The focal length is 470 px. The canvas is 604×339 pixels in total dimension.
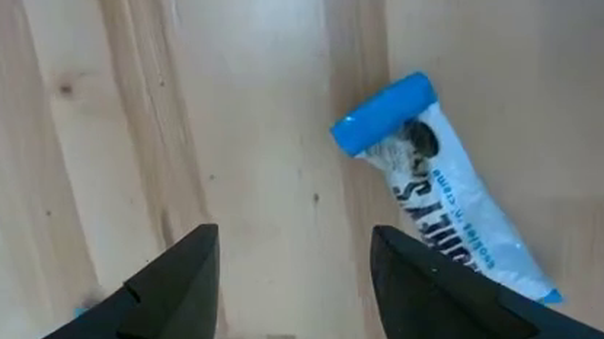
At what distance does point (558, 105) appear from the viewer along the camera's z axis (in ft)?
0.497

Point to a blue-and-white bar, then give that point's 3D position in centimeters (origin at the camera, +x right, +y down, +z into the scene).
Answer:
(448, 197), at (4.5, 0.8, 15.0)

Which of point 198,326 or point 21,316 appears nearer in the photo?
point 198,326

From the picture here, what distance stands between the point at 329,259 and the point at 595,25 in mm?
112

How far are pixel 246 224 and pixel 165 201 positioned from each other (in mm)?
34

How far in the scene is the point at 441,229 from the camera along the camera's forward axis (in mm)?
153

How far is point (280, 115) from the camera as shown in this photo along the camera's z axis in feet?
0.545

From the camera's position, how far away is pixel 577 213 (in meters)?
0.161

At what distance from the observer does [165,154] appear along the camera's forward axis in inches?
7.02

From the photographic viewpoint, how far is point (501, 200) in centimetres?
16.3

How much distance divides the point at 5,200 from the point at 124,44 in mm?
94

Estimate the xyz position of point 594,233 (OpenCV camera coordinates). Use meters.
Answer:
(0.095, 0.021, 0.162)

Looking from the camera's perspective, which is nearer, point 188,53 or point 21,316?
point 188,53

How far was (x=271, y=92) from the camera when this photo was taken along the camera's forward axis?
0.164m

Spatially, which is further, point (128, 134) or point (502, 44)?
point (128, 134)

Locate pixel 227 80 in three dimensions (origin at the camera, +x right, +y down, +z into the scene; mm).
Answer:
(-26, -31, 165)

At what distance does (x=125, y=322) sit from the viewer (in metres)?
0.063

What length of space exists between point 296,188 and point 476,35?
77 millimetres
